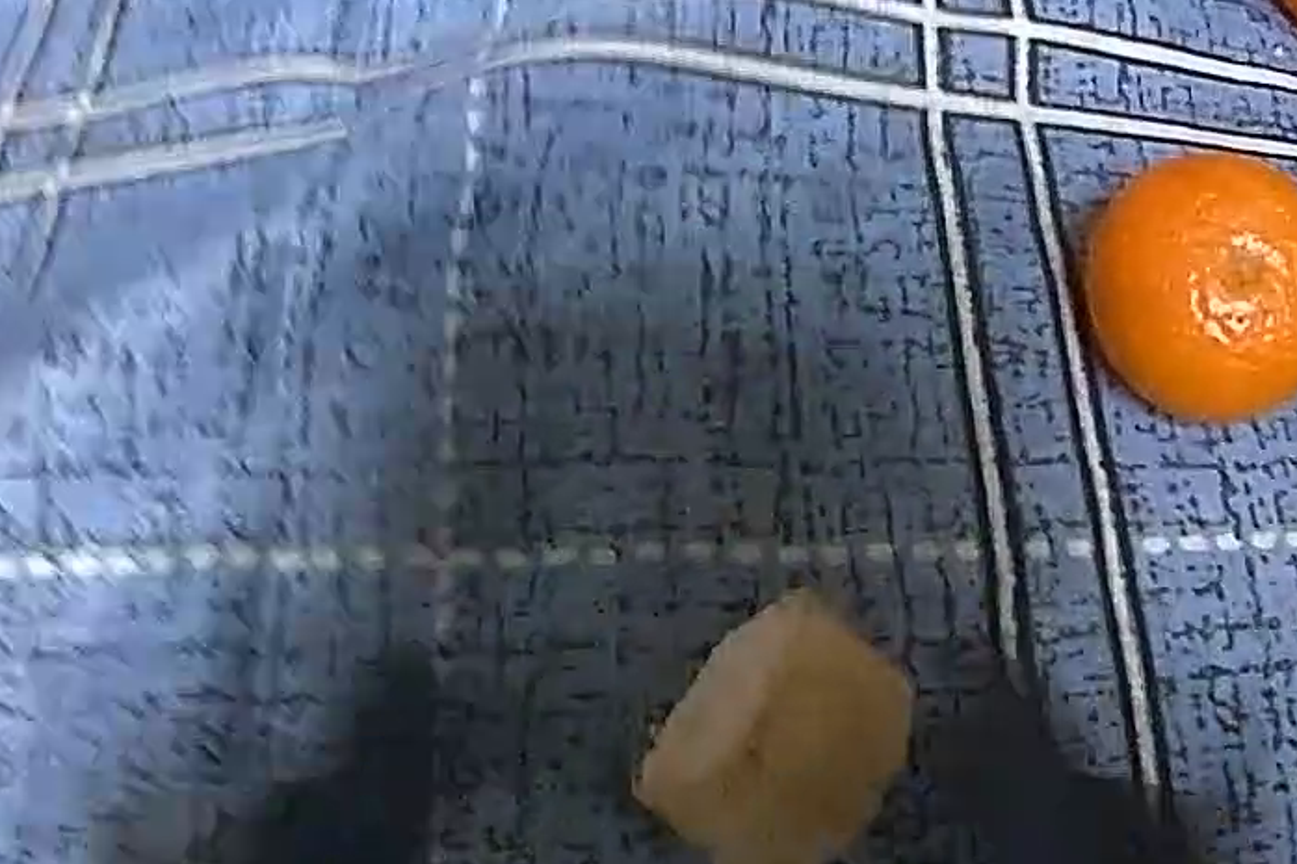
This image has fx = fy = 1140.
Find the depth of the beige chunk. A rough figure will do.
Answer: ~10cm.
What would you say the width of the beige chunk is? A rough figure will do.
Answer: ~3cm.
